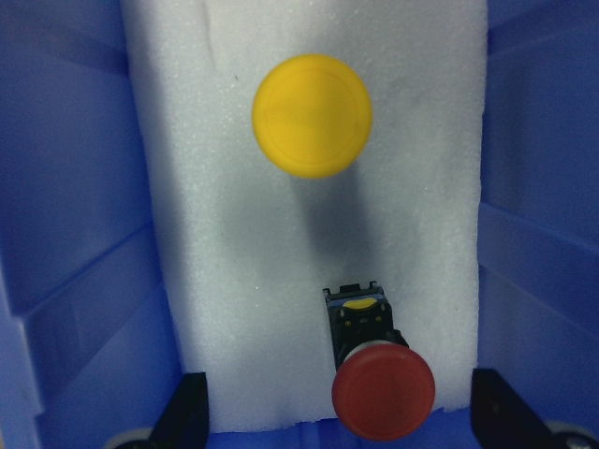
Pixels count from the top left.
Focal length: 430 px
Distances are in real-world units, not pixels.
The spot at x=319, y=358 and the spot at x=126, y=122 sit about 6.1 inches from each other.
The spot at x=94, y=381 and the spot at x=262, y=20 sit about 6.6 inches from each other.
The spot at x=71, y=20 and the spot at x=40, y=411 sit about 5.3 inches from each other.
The spot at x=94, y=381 has a depth from the camera of 6.2 inches.
From the look of it, the spot at x=319, y=358 is 9.4 inches from the camera.
The range from the camera to the spot at x=71, y=20 is 6.3 inches.
Of the spot at x=40, y=411 and the spot at x=126, y=122, the camera is closer to the spot at x=40, y=411.
Along the camera's viewing axis, the spot at x=334, y=282 is 9.0 inches out.
